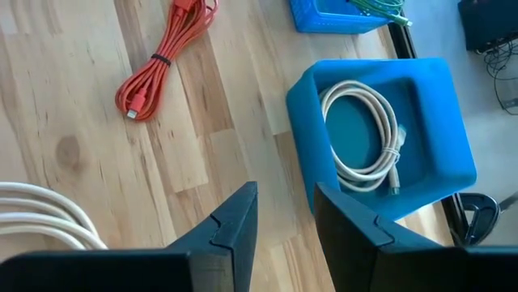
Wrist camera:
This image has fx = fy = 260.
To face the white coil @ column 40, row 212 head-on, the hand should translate 18.5 cm to the left and 6.4 cm down.
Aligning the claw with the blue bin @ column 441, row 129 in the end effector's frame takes 25.4 cm to the right and 6.0 cm down.
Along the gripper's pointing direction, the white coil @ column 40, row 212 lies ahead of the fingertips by 7.5 cm.
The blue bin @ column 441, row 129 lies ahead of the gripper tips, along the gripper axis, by 28.0 cm.
